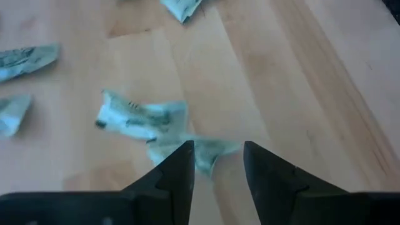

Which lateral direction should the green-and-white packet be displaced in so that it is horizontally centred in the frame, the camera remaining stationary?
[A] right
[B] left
A
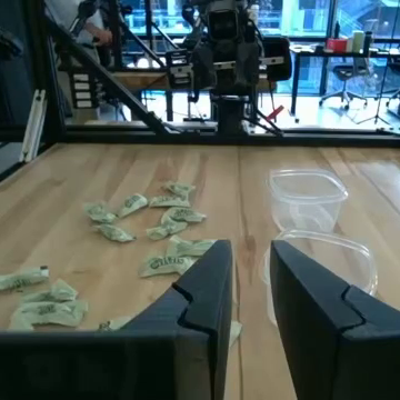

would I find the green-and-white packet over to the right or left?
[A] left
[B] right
A
